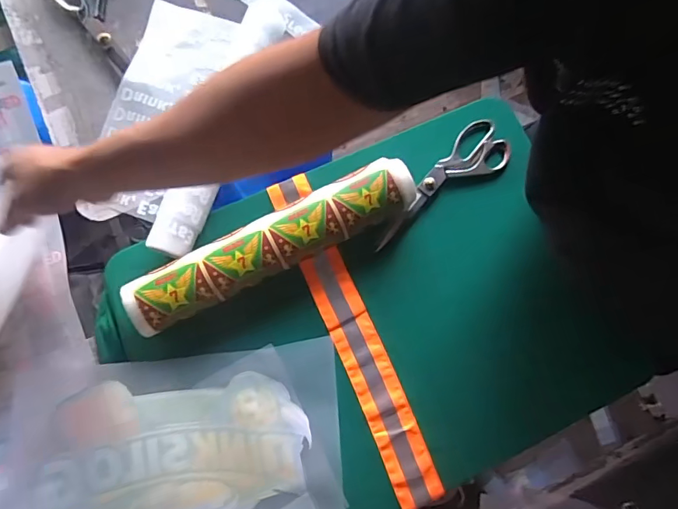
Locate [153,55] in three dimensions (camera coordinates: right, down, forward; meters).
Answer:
(-0.242, -0.259, 0.595)

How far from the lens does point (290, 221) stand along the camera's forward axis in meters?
0.509

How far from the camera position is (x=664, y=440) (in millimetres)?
531

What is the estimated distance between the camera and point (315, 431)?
1.671 feet

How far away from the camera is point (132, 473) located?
1.527ft

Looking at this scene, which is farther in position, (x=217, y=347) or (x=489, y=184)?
(x=489, y=184)

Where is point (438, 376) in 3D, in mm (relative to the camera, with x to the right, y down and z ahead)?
(121, 149, 557)

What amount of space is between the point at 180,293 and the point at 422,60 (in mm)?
341

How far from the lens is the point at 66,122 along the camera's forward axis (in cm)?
58.2

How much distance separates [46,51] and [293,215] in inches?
16.10

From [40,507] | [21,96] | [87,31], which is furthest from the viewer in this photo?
[87,31]

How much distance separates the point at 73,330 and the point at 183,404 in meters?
0.150

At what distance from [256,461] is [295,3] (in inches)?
23.23

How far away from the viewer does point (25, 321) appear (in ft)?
1.684

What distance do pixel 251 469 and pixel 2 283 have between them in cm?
31.2

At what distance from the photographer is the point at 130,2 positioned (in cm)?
62.2

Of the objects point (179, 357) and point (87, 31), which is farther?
point (87, 31)

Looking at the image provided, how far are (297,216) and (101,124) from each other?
0.299 meters

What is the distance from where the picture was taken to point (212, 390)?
20.37 inches

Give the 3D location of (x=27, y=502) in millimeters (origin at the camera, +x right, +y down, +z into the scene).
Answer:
(-296, 236, 435)

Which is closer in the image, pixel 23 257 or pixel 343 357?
pixel 23 257

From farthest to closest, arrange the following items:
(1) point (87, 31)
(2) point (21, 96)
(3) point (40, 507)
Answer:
(1) point (87, 31) → (2) point (21, 96) → (3) point (40, 507)

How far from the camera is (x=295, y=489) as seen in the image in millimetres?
495
